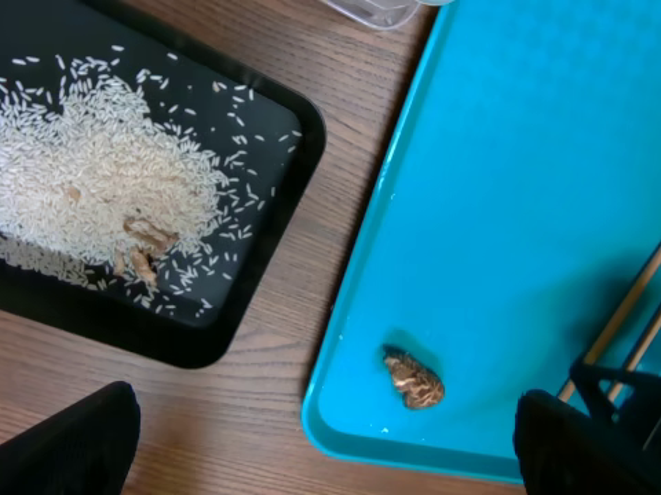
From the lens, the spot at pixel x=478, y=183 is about 12.5 in away.
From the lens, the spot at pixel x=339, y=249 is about 12.5 in away.
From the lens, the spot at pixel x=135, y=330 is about 11.9 in away.
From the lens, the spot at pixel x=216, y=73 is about 10.5 in away.
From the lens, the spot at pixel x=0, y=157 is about 10.3 in away.
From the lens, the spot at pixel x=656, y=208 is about 13.6 in away.
